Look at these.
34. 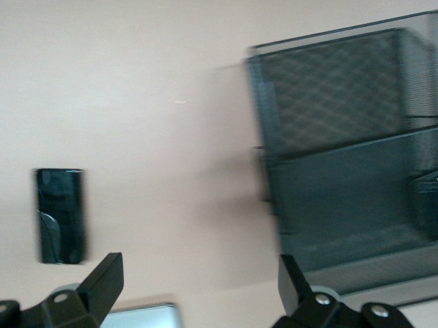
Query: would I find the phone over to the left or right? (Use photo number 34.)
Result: left
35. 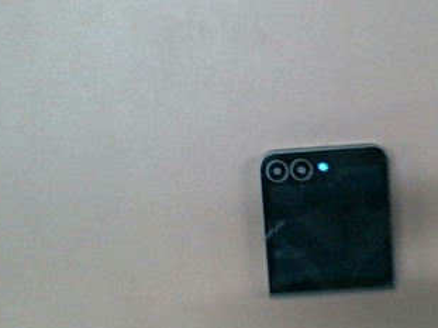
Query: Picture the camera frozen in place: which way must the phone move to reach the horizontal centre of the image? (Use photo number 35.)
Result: left
